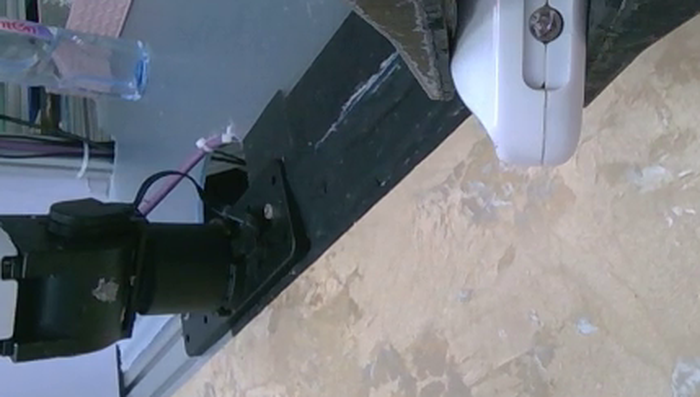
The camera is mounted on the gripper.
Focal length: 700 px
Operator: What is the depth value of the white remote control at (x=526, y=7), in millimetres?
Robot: 98 mm
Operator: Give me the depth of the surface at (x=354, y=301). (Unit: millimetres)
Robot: 387 mm
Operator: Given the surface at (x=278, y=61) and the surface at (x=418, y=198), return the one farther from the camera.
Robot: the surface at (x=278, y=61)
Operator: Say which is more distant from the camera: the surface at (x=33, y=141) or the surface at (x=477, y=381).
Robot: the surface at (x=33, y=141)
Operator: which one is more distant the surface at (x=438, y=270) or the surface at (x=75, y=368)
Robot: the surface at (x=75, y=368)
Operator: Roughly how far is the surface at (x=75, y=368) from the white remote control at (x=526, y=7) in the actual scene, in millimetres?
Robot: 724 mm
